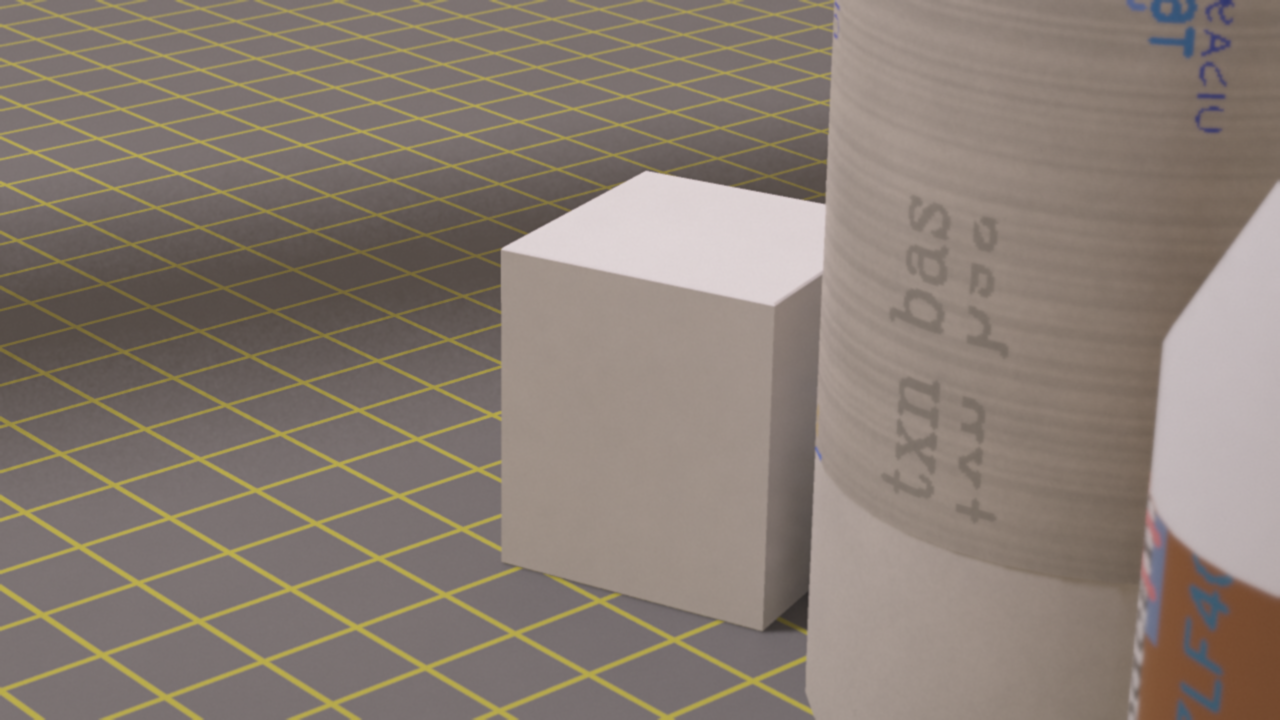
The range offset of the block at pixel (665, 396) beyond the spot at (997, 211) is 3 inches.
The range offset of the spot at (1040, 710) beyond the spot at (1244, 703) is 4 inches.
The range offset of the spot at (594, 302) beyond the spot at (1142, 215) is 3 inches.
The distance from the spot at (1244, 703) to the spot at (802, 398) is 7 inches.
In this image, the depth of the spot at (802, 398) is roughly 17 inches.
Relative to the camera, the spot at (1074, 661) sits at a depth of 15 inches.
